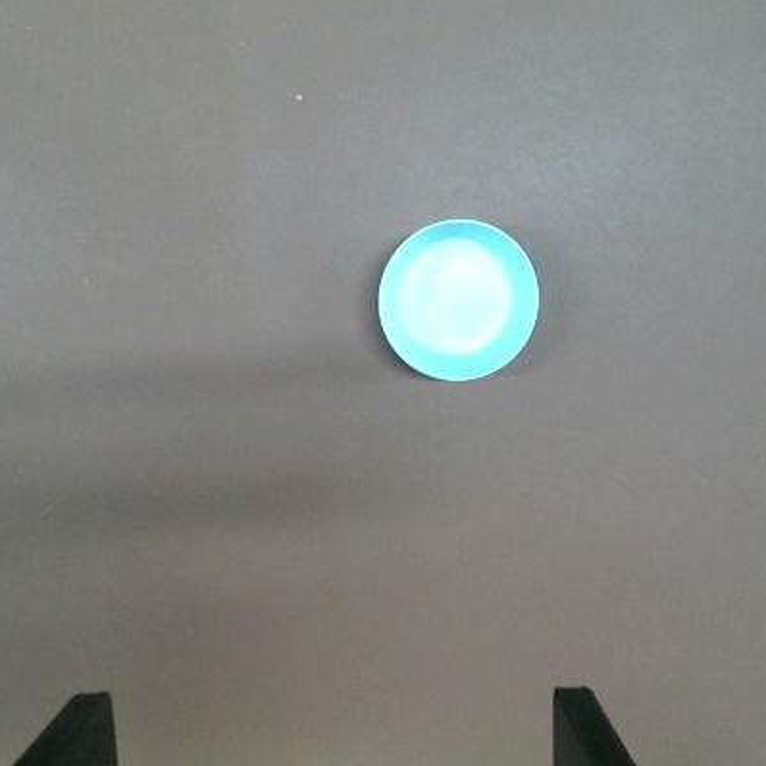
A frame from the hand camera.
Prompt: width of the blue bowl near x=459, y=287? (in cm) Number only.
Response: 12

